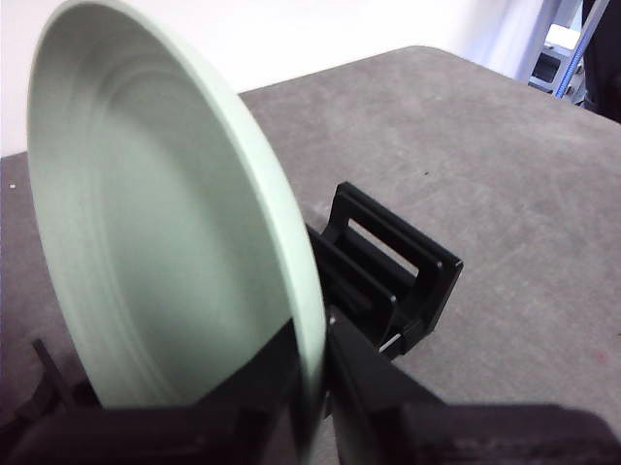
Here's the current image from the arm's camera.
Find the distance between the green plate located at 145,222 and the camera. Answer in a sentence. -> The camera is separated from the green plate located at 145,222 by 18.1 cm.
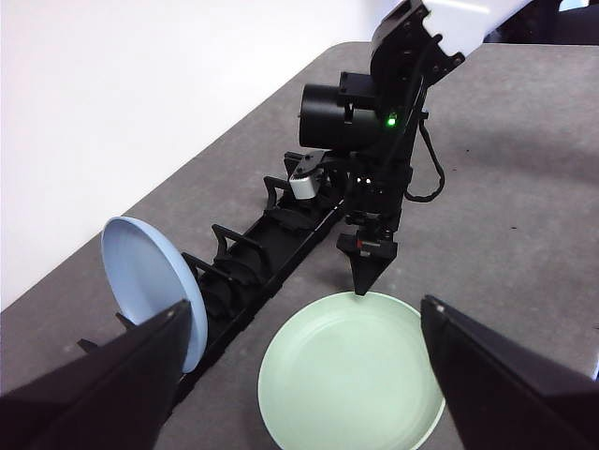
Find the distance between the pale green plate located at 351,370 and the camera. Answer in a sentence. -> The camera is separated from the pale green plate located at 351,370 by 46.8 cm.
